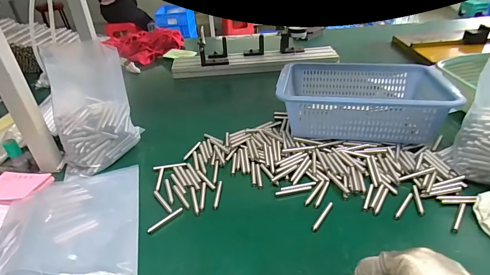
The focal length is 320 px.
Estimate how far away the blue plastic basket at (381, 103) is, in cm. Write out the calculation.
Opposite edges: (275, 96), (466, 100)
True size ≈ 38.1 cm
Size in the image = √((466 − 275)² + (100 − 96)²) = 191 px
Distance from the camera = focal length × true size / size in the image = 320 × 38.1 / 191 = 63.8 cm
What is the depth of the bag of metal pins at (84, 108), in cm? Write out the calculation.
Opposite edges: (76, 41), (104, 169)
True size ≈ 23.1 cm
Size in the image = √((104 − 76)² + (169 − 41)²) = 131 px
Distance from the camera = focal length × true size / size in the image = 320 × 23.1 / 131 = 56.4 cm
